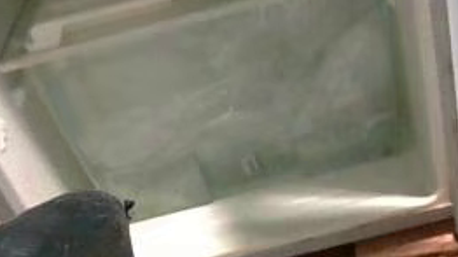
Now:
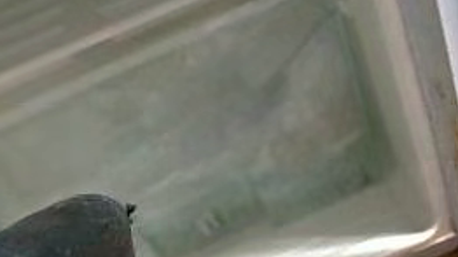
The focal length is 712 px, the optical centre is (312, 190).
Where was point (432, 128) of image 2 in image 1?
[443, 103]
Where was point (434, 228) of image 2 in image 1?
[435, 195]
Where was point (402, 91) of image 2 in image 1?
[425, 72]
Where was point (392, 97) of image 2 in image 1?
[417, 78]
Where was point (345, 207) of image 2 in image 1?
[365, 170]
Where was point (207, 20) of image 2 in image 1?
out of view
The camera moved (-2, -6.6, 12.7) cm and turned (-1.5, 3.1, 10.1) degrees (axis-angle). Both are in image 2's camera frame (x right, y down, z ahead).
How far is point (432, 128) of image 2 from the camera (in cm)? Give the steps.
Match in image 1: (443, 103)
Lens distortion: small
With the camera's turn undone = (443, 103) rotated by (1.5, -3.1, -10.1) degrees = (385, 67)
Shift in y = 67 − 128 = -61 px
Pixels from centre = 67 − 190 = -123 px
Depth = (focal length × move down − pixels from centre × move ahead) ÷ shift = (712 × (-6.6) − (-123) × 12.7) ÷ (-61) = (-4699.2 − (-1562.1)) ÷ (-61) = -3137.1 ÷ (-61) = 51.4 cm
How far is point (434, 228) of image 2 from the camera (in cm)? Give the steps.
Match in image 1: (435, 195)
Lens distortion: small
With the camera's turn undone = (435, 195) rotated by (1.5, -3.1, -10.1) degrees = (393, 158)
Shift in y = 158 − 228 = -70 px
Pixels from centre = 158 − 190 = -32 px
Depth = (focal length × move down − pixels from centre × move ahead) ÷ shift = (712 × (-6.6) − (-32) × 12.7) ÷ (-70) = (-4699.2 − (-406.4)) ÷ (-70) = -4292.8 ÷ (-70) = 61.3 cm
